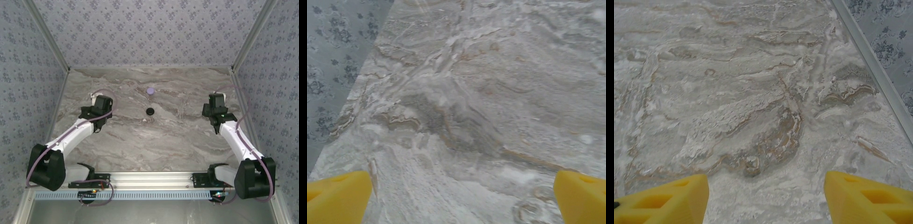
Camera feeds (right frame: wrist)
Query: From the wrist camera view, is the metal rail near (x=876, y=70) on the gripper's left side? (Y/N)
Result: N
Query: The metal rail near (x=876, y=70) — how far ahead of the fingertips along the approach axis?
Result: Approximately 21.9 centimeters.
